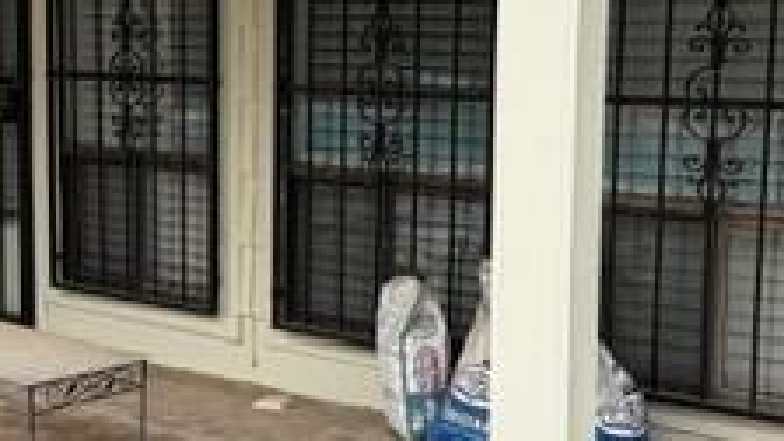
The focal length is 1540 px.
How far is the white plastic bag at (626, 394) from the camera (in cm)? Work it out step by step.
Edges: (610, 347), (610, 428)
Real size ≈ 23.1 cm
Size in the image = 428 − 347 = 81 px
Depth = focal length × real size / size in the image = 1540 × 23.1 / 81 = 439.2 cm
